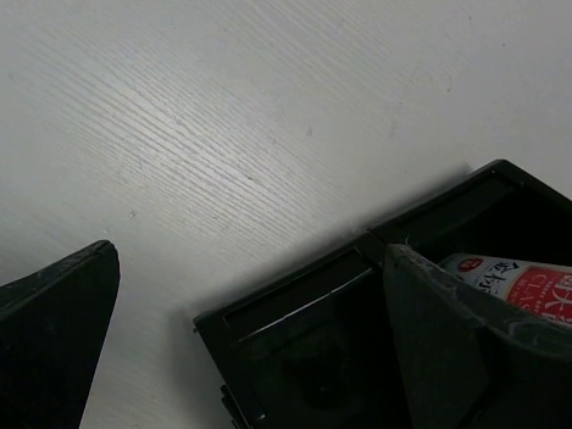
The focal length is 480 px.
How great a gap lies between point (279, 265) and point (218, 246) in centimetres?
4.2

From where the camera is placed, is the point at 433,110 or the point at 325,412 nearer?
the point at 325,412

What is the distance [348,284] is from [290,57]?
150 millimetres

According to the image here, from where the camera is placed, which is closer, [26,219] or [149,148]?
[26,219]

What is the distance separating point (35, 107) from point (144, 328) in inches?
5.46

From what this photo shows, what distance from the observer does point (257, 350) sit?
0.995ft

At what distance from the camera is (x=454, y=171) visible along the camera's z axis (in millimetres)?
361

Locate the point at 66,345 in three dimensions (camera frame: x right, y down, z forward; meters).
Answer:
(-0.051, 0.031, 0.110)

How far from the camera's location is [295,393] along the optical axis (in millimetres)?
314

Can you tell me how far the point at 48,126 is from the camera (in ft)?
0.843

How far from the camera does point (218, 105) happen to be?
293 mm

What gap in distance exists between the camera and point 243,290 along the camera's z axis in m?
0.301

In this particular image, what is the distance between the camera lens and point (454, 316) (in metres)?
0.094

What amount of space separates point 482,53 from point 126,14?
264 millimetres

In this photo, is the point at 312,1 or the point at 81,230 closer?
the point at 81,230

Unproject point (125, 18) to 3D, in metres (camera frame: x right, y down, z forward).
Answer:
(-0.094, -0.114, 0.271)

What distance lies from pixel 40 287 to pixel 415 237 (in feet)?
0.790

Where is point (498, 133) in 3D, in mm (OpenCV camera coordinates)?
(165, -64, 377)

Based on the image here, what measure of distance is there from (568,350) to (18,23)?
0.287m

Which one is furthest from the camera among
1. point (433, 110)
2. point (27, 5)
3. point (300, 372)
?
point (433, 110)

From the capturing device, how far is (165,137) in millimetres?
281

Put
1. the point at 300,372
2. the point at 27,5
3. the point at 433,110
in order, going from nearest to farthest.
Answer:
the point at 27,5 < the point at 300,372 < the point at 433,110

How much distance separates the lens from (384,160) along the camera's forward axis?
0.339m
